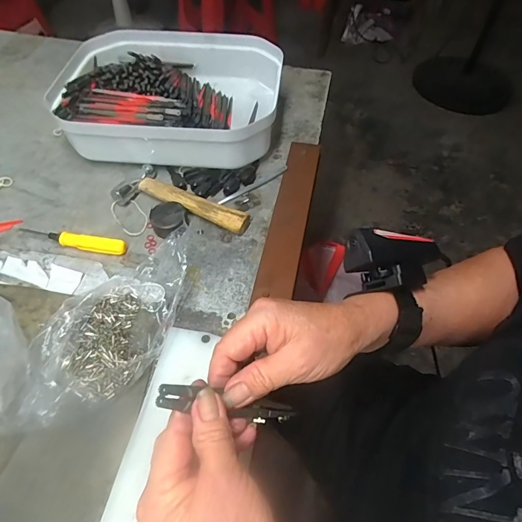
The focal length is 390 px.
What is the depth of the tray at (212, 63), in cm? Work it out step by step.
Edge pixels: (45, 93), (277, 105)
Physical size across the view: about 30.4 cm
Size in the image = sqrt((277 - 45)^2 + (105 - 93)^2) = 232 px
Depth = focal length * physical size / size in the image = 390 * 30.4 / 232 = 51.1 cm
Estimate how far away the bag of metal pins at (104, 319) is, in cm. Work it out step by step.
Edge pixels: (185, 231), (0, 433)
Physical size across the view: about 24.6 cm
Size in the image = sqrt((185 - 0)^2 + (433 - 231)^2) = 274 px
Depth = focal length * physical size / size in the image = 390 * 24.6 / 274 = 35.0 cm
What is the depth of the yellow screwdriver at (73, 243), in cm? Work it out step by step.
Edge pixels: (19, 230), (127, 246)
Physical size across the view: about 11.6 cm
Size in the image = sqrt((127 - 19)^2 + (246 - 230)^2) = 109 px
Depth = focal length * physical size / size in the image = 390 * 11.6 / 109 = 41.5 cm
